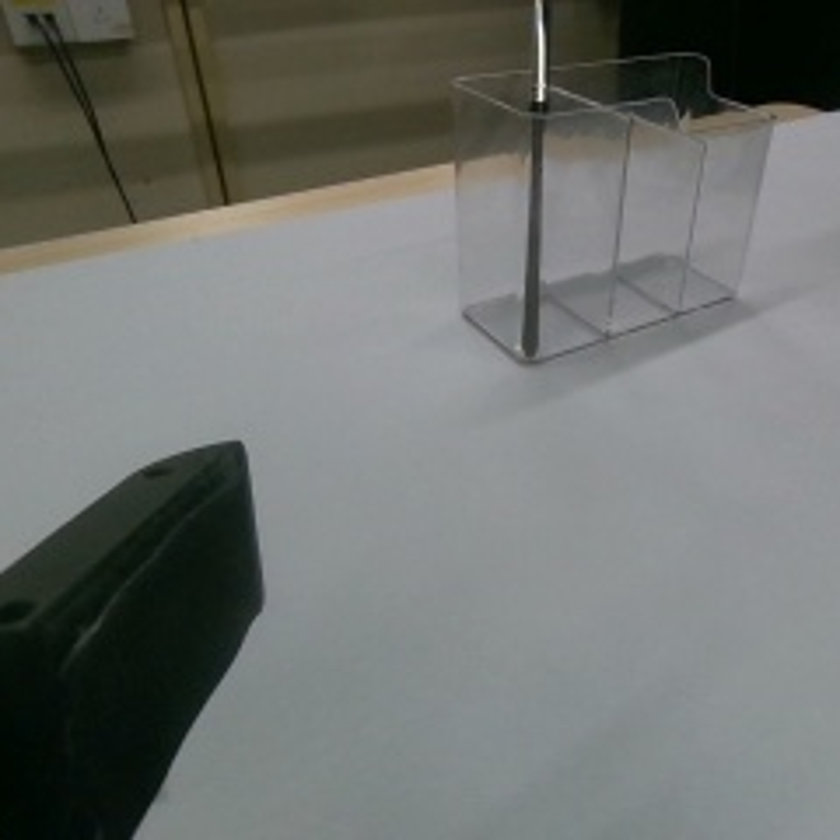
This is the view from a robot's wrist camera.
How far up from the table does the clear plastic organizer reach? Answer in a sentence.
The clear plastic organizer rises 9.9 cm from the table.
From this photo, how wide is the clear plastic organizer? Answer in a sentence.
Measured across, the clear plastic organizer comes to 13.0 cm.
